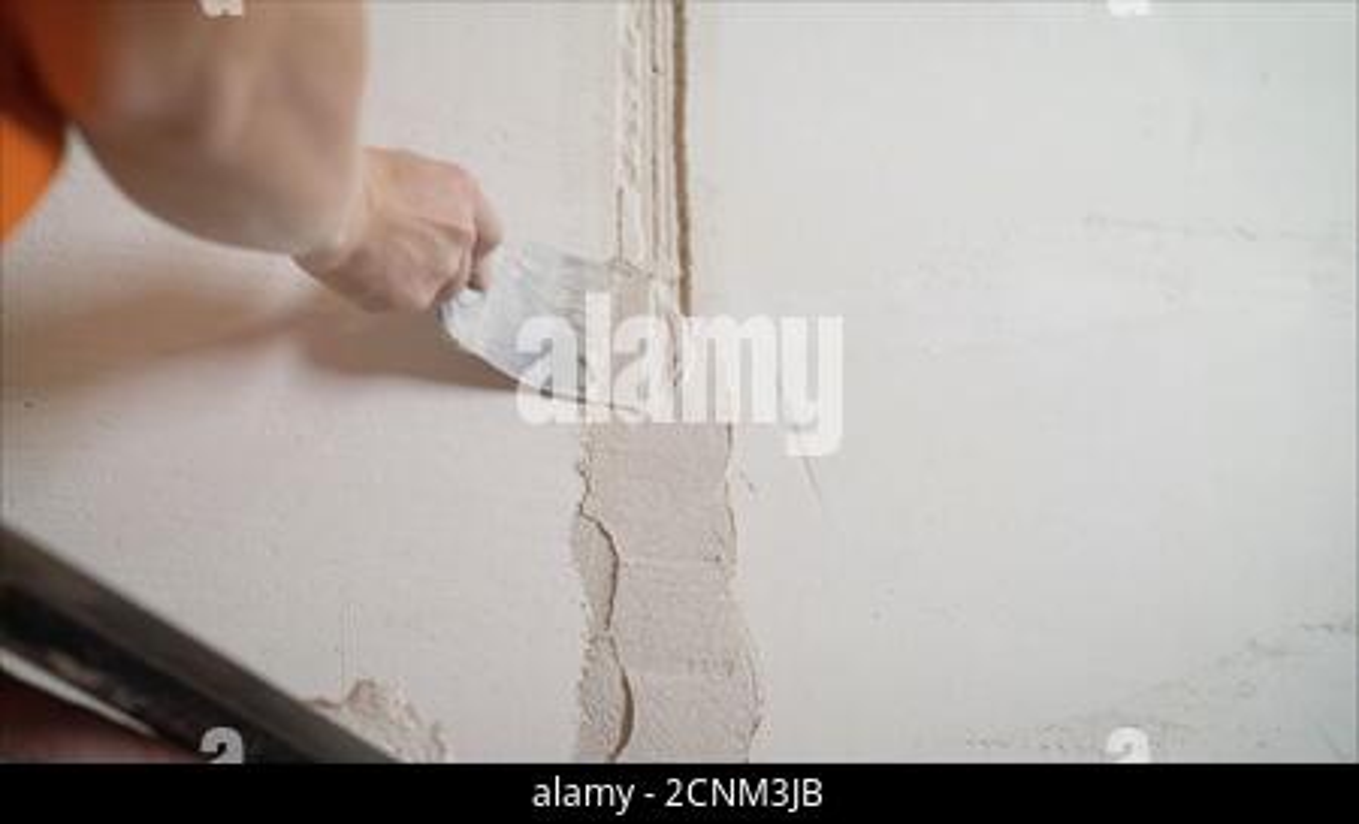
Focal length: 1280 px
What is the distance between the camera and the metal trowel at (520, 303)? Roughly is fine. 630 millimetres.
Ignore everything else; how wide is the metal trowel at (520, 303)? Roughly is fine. 85 millimetres.
